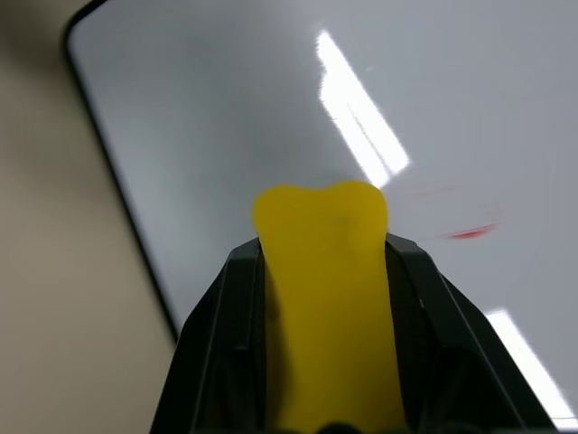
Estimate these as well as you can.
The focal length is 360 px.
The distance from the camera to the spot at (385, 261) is 0.086 m.
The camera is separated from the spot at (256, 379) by 0.065 m.
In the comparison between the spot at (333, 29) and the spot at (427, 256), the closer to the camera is the spot at (427, 256).
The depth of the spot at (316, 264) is 0.086 m.
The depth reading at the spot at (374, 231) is 0.088 m.
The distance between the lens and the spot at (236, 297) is 0.071 m.
